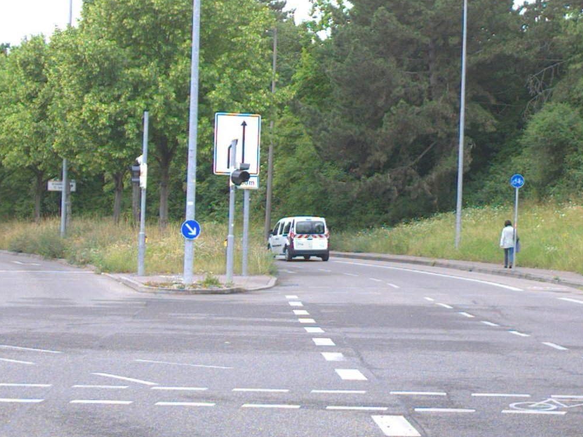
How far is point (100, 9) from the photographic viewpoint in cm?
7192

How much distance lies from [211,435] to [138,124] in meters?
48.0

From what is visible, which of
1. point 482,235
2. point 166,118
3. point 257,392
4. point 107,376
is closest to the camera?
point 257,392

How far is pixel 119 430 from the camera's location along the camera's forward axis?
14.1m

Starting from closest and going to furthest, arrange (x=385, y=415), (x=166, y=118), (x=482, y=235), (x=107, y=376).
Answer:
(x=385, y=415)
(x=107, y=376)
(x=166, y=118)
(x=482, y=235)

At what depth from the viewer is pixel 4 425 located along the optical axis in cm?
1441

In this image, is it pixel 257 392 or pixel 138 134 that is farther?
pixel 138 134

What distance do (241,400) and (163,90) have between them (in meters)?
45.3

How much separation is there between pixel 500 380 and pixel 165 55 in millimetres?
44128

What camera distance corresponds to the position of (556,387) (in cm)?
1890

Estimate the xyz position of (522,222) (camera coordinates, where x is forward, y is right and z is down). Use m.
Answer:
(78.96, 9.03, 0.17)

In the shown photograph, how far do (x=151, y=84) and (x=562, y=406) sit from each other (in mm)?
45689

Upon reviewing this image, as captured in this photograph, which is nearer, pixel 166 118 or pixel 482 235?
pixel 166 118

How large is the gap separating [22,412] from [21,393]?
5.77 ft

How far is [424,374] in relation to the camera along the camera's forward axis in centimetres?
2040

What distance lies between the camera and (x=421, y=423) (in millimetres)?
14980

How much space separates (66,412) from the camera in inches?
606

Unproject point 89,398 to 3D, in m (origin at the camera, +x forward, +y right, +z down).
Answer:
(16.66, -1.68, 1.48)

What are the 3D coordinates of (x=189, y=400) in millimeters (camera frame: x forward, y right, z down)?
(16821, -853, 1515)

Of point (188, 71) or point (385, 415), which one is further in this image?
point (188, 71)

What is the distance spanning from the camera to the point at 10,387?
17843 millimetres

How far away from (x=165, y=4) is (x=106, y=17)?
8452mm

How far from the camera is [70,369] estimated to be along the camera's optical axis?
812 inches
